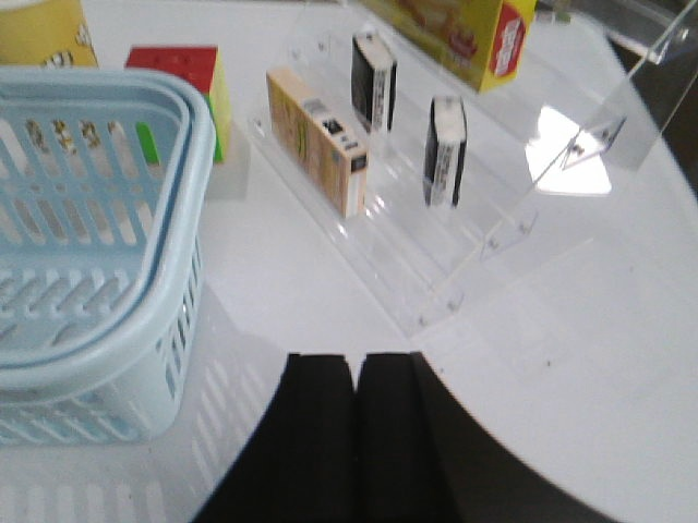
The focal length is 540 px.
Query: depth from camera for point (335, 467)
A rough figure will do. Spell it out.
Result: Seventy-seven millimetres.
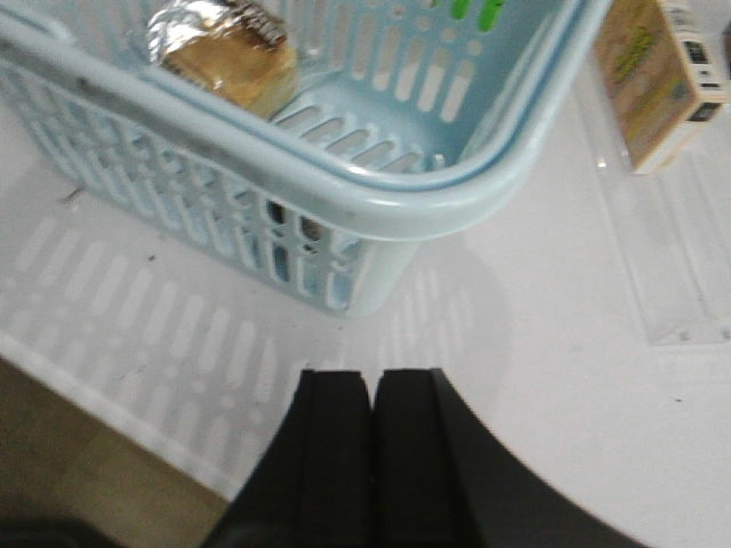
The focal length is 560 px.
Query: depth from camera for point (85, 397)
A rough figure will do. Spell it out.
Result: Three hundred twenty-nine millimetres.
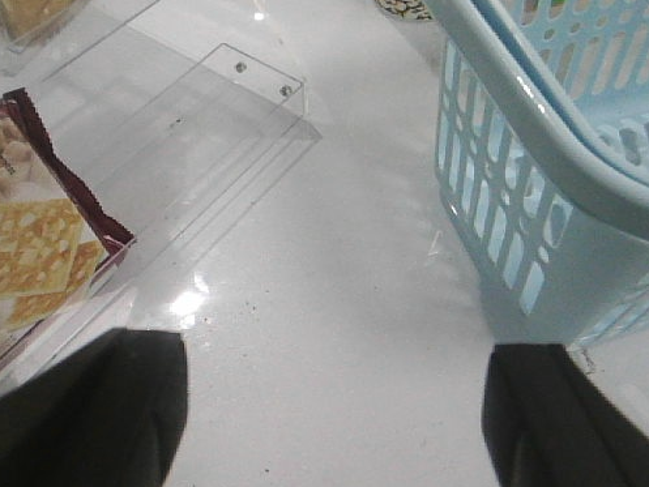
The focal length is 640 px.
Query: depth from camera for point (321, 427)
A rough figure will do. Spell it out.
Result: Three hundred sixty-one millimetres.
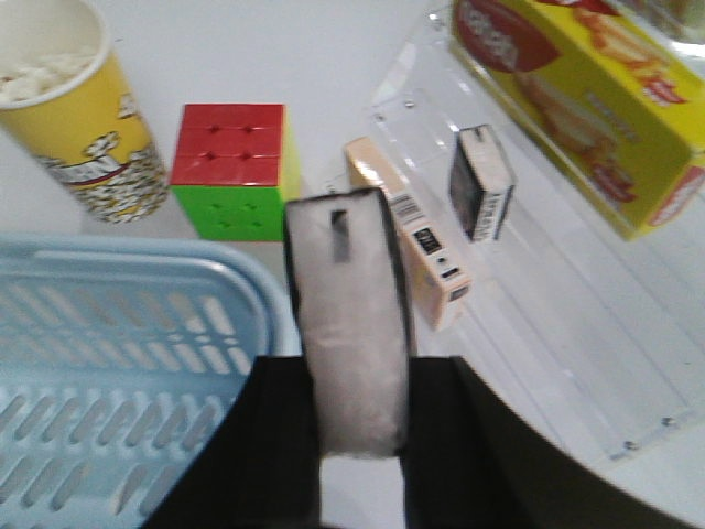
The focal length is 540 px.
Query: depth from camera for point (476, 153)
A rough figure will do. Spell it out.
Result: Three hundred sixty-two millimetres.
